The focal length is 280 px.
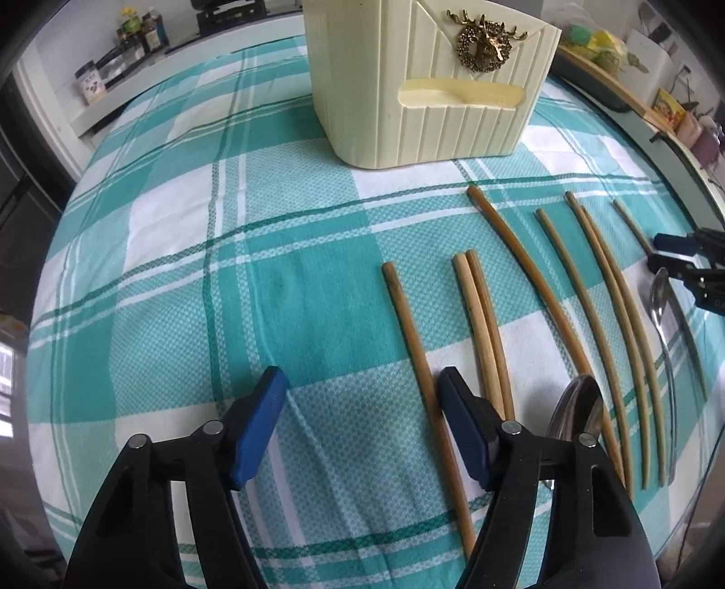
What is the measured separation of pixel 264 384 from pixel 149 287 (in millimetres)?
110

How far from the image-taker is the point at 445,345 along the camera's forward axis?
0.407 feet

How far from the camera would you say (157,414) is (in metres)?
0.108

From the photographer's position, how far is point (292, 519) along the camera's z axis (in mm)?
91

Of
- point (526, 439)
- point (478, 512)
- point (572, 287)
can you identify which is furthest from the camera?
point (572, 287)

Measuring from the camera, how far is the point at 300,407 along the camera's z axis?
0.114 meters

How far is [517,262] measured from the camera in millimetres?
142

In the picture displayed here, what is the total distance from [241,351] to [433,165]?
0.550 feet

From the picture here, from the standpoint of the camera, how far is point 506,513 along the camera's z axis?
0.140 feet

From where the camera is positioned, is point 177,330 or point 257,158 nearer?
point 177,330

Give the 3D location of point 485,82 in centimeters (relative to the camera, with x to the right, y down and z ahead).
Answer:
(7.5, -13.1, 11.8)

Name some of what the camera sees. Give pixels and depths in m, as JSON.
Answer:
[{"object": "single brown wooden chopstick", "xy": [421, 376], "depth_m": 0.119}, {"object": "teal-and-white checked tablecloth", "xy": [181, 271], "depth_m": 0.142}]

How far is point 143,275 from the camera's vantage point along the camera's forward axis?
0.141 meters

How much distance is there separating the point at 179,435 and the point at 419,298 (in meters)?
0.138

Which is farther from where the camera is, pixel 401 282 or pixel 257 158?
pixel 257 158

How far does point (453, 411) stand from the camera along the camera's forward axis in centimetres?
9.6

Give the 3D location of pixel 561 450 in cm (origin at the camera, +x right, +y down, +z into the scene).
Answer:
(6.4, 4.8, 6.3)

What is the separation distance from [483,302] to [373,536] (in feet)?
0.400
